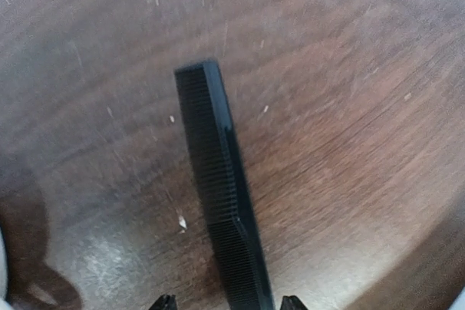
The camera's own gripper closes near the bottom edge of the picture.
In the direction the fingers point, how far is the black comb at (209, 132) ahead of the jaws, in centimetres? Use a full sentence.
The remaining forward travel before the fingers are even with the black comb is 6.5cm.

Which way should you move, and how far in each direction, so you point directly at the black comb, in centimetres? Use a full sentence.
Depth aside, aligning with the black comb needs a move of 1.0cm left and 5.3cm up.

